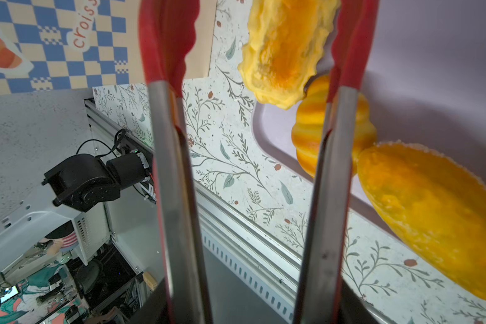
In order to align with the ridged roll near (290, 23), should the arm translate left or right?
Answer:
right
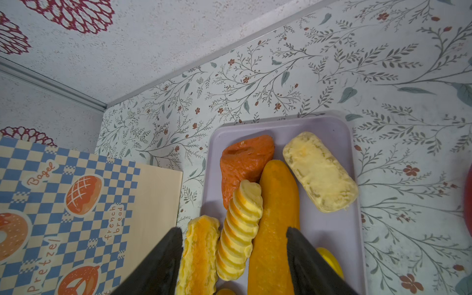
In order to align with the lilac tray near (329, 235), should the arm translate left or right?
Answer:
right
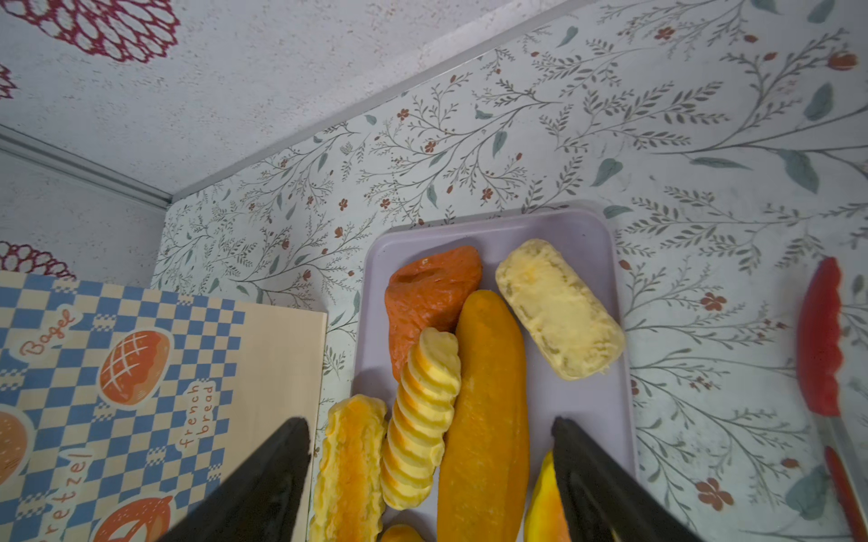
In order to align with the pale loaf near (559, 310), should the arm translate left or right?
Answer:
right
